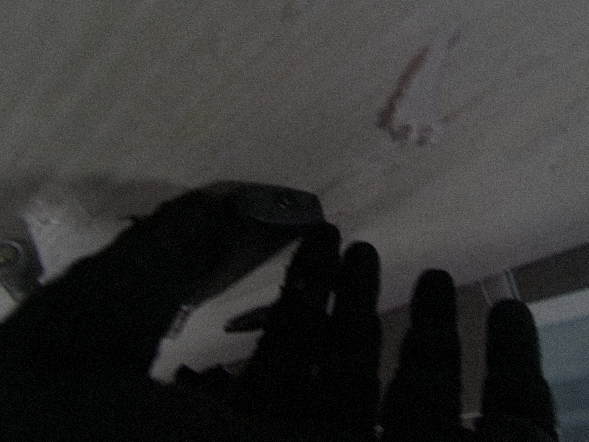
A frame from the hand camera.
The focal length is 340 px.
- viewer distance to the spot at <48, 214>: 10.7 cm.
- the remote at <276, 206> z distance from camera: 10.8 cm.
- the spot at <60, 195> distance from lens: 9.9 cm.
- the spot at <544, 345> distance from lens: 37.2 cm.
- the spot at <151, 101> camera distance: 7.7 cm.
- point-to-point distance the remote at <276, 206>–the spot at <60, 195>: 6.1 cm.
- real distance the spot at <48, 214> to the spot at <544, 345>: 48.0 cm.
